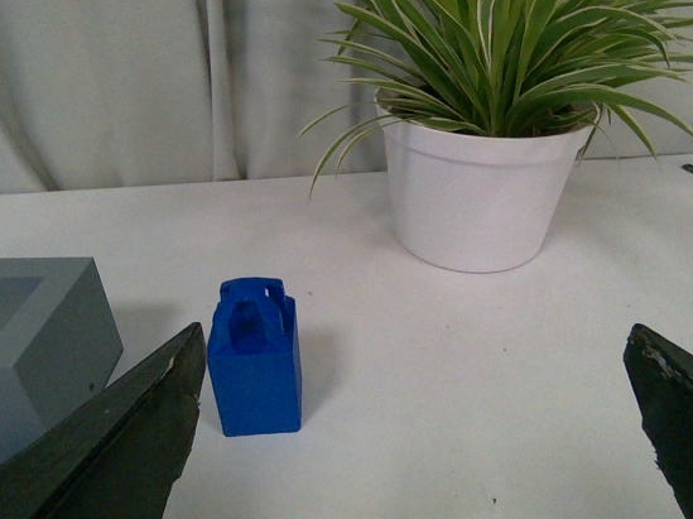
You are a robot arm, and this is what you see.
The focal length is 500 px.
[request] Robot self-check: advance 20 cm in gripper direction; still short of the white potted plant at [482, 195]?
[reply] yep
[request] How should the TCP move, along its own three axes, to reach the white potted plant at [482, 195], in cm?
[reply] right: 8.2, down: 10.6 and forward: 26.9
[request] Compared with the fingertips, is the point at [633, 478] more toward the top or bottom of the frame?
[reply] bottom
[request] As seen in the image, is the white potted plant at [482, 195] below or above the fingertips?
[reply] above
